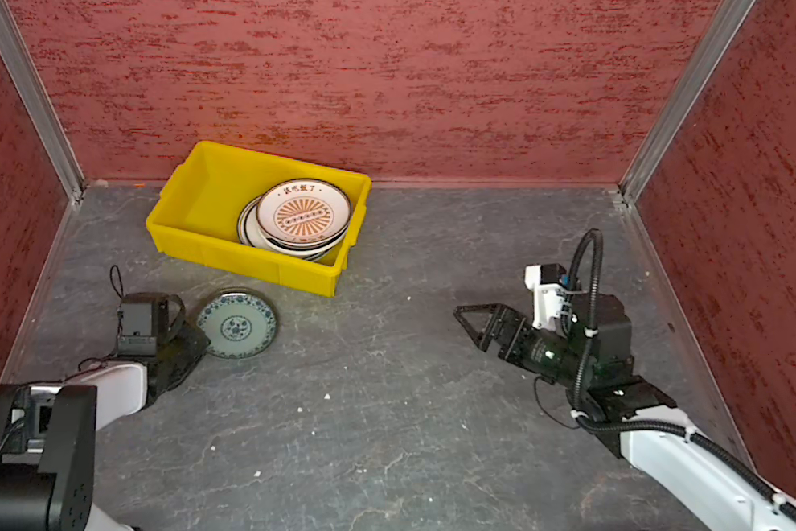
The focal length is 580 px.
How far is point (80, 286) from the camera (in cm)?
107.8
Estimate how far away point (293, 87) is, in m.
1.091
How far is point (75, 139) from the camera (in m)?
1.194
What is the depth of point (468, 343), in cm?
101.1
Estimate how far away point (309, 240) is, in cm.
104.9
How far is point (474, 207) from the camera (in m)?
1.217
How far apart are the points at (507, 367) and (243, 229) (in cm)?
54.0
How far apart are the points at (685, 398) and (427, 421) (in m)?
0.428
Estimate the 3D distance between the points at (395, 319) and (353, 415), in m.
0.198
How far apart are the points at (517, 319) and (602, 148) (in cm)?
64.1
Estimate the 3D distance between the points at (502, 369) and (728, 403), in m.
0.391
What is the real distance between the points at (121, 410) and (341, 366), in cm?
42.4
